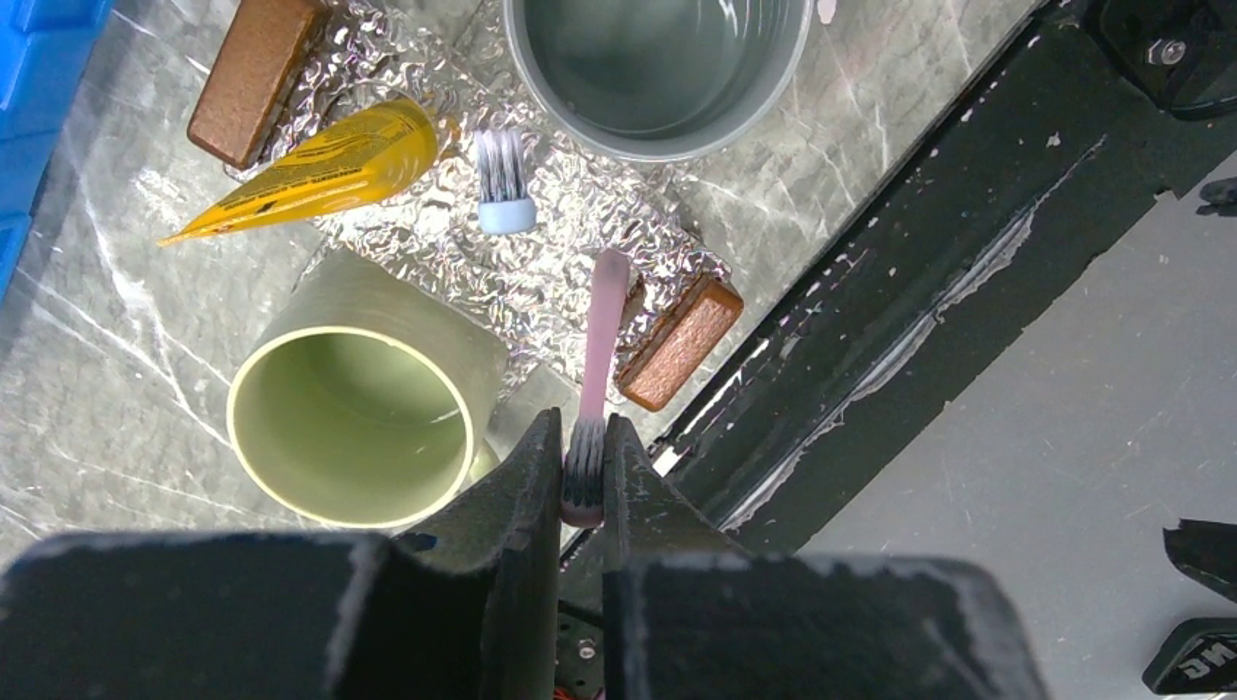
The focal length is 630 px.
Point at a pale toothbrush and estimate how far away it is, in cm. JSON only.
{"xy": [503, 183], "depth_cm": 10.4}
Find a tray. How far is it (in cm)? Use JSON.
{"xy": [584, 204], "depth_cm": 22.9}
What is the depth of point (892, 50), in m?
0.274
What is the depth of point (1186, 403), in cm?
37.3
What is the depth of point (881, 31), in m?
0.270
